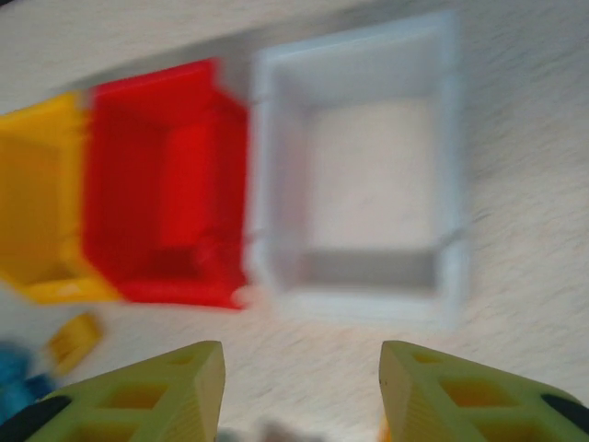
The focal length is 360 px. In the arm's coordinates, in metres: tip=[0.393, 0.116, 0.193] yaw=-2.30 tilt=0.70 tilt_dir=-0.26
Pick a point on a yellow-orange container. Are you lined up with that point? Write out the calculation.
Yellow-orange container: pixel (43, 262)
Where the gripper would land if lowered vertically: (381, 312)
Gap right in the picture ≈ -0.333 m
Gap up in the picture ≈ 0.040 m
Picture right, in the arm's axes = (cos(yaw), sin(yaw)) = (cos(-2.30), sin(-2.30)) = (-0.666, -0.746)
Picture up, in the arm's axes = (-sin(yaw), cos(yaw)) = (0.746, -0.666)
Move = gap right × picture right + gap up × picture up = -0.333 × (-0.666, -0.746) + 0.040 × (0.746, -0.666) = (0.252, 0.222) m
New position = tip + move = (0.393, 0.116) + (0.252, 0.222) = (0.645, 0.338) m
Distance to move = √(0.252² + 0.222²) = 0.336 m
Lined up (within 0.02 m)? 0.336 ≥ 0.02, so no
